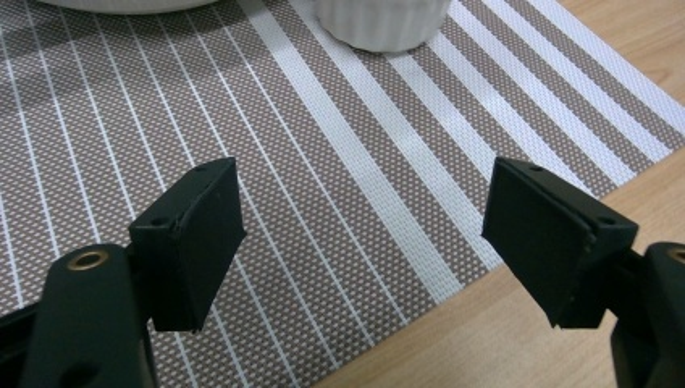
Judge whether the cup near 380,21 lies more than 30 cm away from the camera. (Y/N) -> N.
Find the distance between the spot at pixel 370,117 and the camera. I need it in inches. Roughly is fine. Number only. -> 6
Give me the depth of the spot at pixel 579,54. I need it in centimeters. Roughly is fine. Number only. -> 17
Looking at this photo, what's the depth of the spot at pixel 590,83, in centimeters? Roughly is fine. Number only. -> 16
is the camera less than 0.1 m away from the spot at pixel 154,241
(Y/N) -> Y.
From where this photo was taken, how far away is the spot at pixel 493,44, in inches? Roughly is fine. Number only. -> 7
